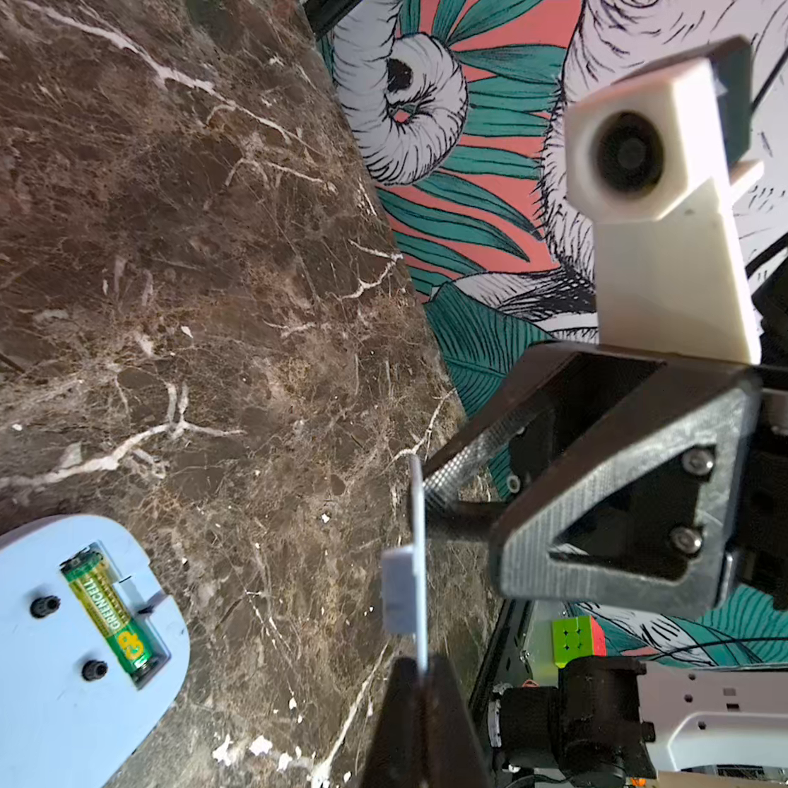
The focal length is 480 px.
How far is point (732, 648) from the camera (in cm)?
67.5
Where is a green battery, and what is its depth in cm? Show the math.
Position in the image: (110, 620)
Endpoints: (78, 552), (152, 674)
Size in the image = √((152 - 78)² + (674 - 552)²) = 143 px
Physical size ≈ 5.7 cm
Distance from the camera = focal length × physical size / size in the image = 480 × 5.7 / 143 = 19.1 cm
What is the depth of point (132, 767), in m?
0.22
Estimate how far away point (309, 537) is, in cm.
34.5
